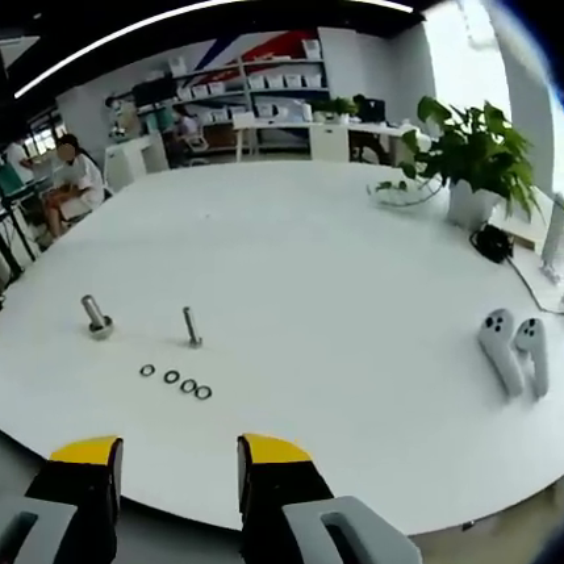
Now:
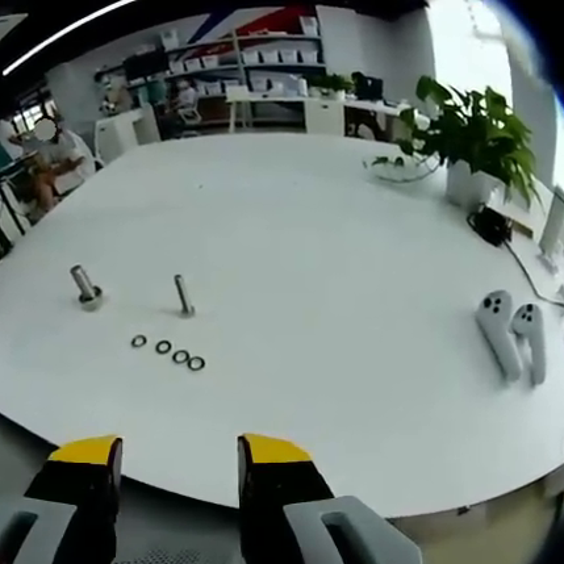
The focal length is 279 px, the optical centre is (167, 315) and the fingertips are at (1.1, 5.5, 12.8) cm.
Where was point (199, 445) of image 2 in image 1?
[203, 469]
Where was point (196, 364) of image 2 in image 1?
[203, 394]
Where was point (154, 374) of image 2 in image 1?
[161, 402]
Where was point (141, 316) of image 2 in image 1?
[150, 346]
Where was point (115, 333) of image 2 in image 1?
[123, 362]
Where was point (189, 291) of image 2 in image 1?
[198, 322]
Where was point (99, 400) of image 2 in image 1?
[106, 426]
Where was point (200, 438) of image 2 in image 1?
[204, 463]
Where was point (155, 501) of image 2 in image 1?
[158, 524]
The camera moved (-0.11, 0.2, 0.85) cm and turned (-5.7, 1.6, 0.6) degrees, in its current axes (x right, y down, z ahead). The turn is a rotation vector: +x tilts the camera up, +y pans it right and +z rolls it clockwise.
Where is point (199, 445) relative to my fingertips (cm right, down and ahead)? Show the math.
In image 1: (203, 469)
Lens distortion: too large to triangulate
Depth ≈ 23.5 cm
Right of the camera ≈ 2.9 cm
Down from the camera ≈ 11.9 cm
From the fingertips = (right, down, depth) − fingertips = (2.9, 11.9, 23.5) − (1.1, 5.5, 12.8) = (1.8, 6.4, 10.7) cm
Between the fingers? no
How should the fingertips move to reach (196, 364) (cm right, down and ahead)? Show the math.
In image 1: (203, 394)
Lens distortion: small
Corrected for the turn = (203, 394) rotated by (5.7, -1.6, -0.6) degrees = (195, 364)
Parallax in x = 195 − 196 = -1 px, too small to triangulate
Depth ≈ 29.4 cm
Right of the camera = (x − centre x) × depth ÷ focal length = (196 − 167) × 29.4 ÷ 279 = 3.1 cm
Down from the camera = (y − centre y) × depth ÷ focal length = (364 − 315) × 29.4 ÷ 279 = 5.2 cm
From the fingertips = (right, down, depth) − fingertips = (3.1, 5.2, 29.4) − (1.1, 5.5, 12.8) = (2.0, -0.3, 16.6) cm
Between the fingers? no
